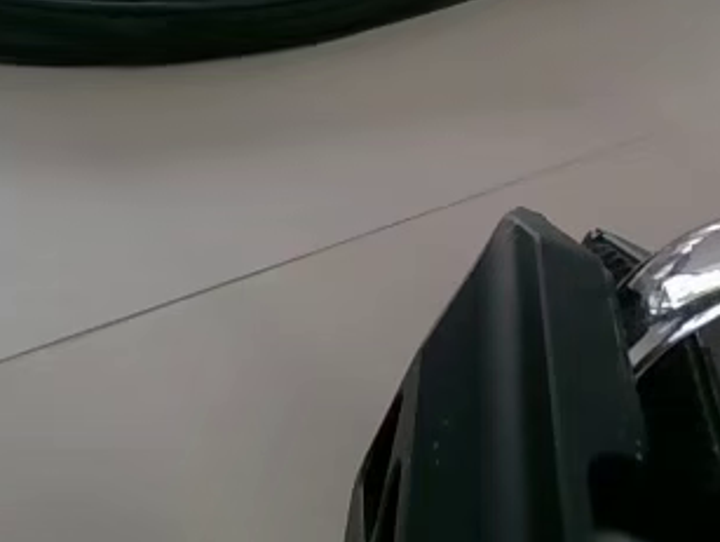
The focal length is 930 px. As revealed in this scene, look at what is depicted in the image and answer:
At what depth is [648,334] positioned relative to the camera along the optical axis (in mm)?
76

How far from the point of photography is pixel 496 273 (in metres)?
0.077

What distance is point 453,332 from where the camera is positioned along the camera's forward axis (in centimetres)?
7.6

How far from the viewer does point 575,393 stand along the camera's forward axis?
0.063 metres

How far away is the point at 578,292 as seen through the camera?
7.2 cm

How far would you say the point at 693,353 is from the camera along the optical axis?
7.4 cm

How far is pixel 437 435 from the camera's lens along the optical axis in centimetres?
6.9

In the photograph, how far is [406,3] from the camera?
385mm
